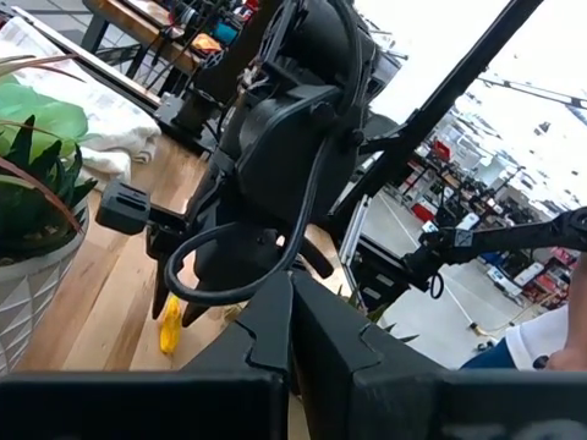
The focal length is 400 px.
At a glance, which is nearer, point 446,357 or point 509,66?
point 446,357

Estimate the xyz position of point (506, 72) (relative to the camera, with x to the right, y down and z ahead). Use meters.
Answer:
(2.085, -1.450, 4.062)

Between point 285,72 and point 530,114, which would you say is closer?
point 285,72

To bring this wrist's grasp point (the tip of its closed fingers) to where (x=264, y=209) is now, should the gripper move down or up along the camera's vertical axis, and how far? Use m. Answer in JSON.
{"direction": "up", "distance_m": 0.027}

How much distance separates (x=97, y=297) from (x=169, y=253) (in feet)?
0.302

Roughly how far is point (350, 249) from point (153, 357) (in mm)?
518

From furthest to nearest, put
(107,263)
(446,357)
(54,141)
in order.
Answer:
(446,357) → (107,263) → (54,141)

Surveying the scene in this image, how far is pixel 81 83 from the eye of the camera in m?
0.549

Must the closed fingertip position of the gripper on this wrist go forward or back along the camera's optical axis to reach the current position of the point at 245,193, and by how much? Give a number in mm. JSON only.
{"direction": "forward", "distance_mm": 157}

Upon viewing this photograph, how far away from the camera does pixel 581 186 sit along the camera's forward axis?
3786 mm

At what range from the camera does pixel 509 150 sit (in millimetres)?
4103

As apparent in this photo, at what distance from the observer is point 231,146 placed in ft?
0.968

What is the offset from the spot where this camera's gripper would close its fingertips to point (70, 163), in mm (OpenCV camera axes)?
(-96, -44, 50)

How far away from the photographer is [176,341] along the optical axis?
1.112 ft

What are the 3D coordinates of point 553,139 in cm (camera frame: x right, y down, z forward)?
(240.2, -74.4, 386.8)

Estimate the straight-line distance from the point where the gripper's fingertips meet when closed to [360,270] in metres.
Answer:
0.804

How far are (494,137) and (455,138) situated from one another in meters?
0.369

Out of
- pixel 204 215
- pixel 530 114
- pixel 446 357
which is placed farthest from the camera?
pixel 530 114

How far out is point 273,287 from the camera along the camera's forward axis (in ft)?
0.305

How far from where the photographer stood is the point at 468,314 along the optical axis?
12.792ft

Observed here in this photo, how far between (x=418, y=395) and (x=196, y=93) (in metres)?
0.739

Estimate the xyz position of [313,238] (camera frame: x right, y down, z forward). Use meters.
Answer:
(0.036, 0.036, 0.760)

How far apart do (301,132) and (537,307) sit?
187.77 inches

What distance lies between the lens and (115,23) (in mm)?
1490

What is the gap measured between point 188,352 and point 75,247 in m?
0.210

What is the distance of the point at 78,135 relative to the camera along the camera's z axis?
0.643 feet
